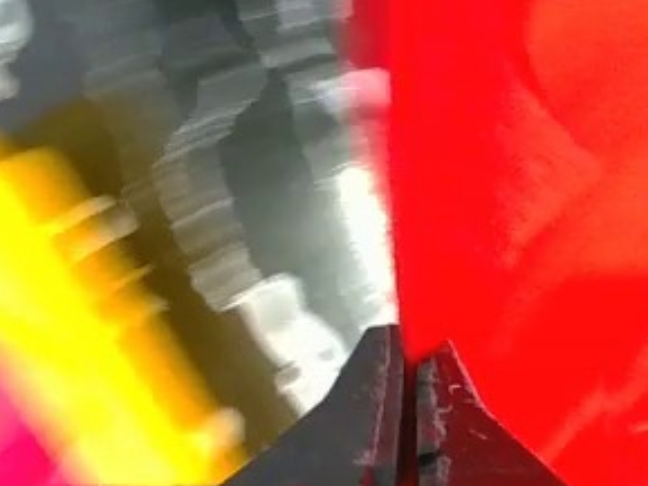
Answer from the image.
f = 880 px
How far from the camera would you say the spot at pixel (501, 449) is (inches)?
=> 3.6
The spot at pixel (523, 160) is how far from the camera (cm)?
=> 24.1
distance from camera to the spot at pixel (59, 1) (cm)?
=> 26.7
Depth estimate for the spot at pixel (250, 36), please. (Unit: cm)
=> 26.0
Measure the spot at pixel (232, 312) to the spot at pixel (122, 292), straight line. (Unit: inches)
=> 1.4
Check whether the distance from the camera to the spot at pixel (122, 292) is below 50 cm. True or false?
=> true
